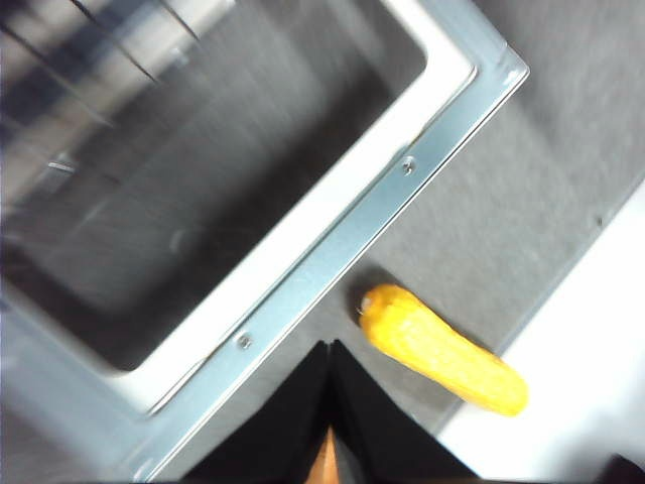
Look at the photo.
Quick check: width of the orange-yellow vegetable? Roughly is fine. ~3 centimetres.
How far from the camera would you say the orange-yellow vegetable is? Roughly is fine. ~26 centimetres.
